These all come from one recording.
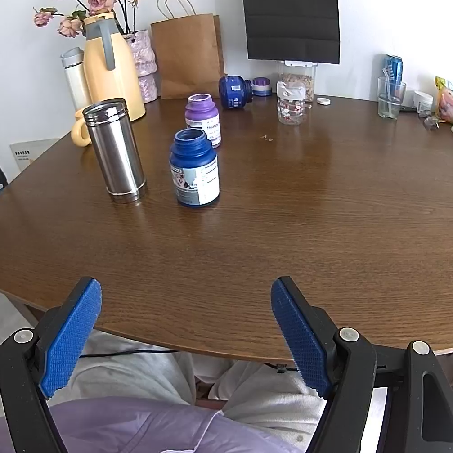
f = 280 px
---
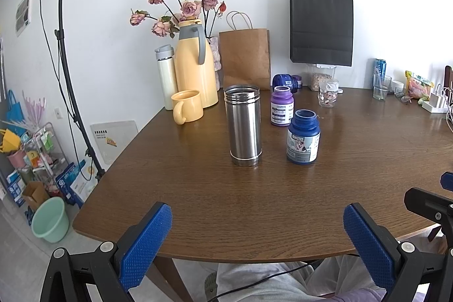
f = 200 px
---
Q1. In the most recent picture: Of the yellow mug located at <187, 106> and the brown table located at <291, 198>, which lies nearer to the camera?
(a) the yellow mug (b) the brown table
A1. (b) the brown table

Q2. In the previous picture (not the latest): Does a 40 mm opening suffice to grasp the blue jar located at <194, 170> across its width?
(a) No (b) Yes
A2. (a) No

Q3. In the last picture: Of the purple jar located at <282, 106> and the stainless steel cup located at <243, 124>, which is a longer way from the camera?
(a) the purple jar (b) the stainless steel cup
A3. (a) the purple jar

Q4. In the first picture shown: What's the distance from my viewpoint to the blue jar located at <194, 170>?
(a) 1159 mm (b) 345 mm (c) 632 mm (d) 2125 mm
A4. (b) 345 mm

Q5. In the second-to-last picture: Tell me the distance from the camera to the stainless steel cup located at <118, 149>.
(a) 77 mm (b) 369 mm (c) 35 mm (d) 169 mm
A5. (b) 369 mm

